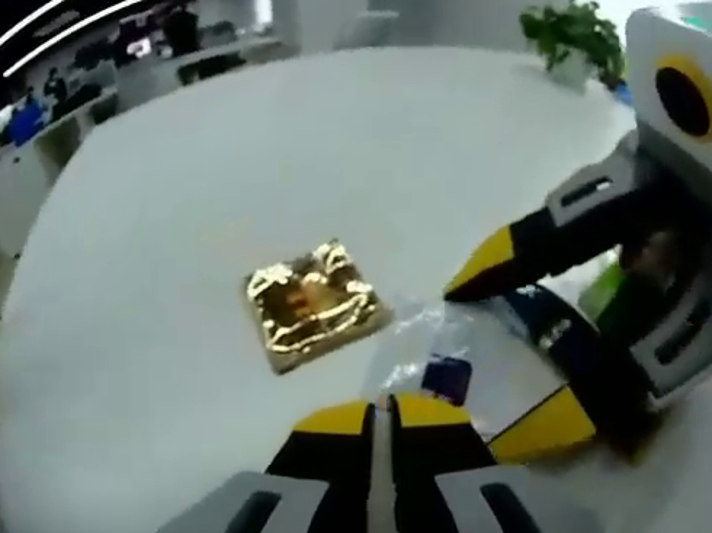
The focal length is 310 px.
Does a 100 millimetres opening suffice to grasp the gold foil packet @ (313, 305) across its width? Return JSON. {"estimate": true}
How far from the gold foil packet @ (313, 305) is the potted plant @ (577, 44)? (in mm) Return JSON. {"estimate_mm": 984}
